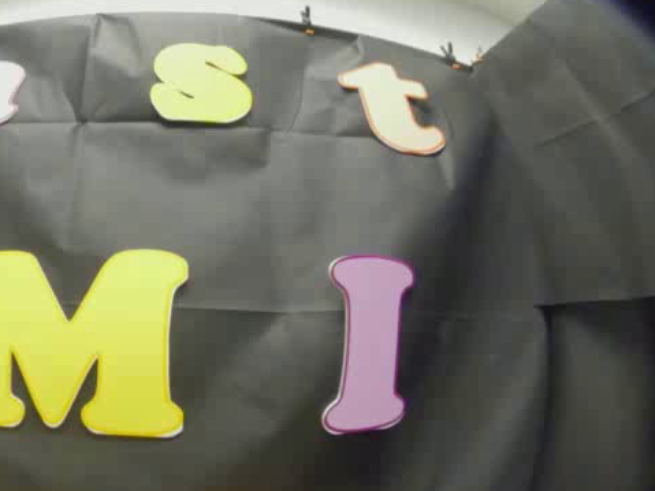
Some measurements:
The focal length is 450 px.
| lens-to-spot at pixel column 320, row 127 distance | 35.5 inches |
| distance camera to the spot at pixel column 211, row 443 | 21.5 inches |
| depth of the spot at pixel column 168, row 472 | 20.0 inches |
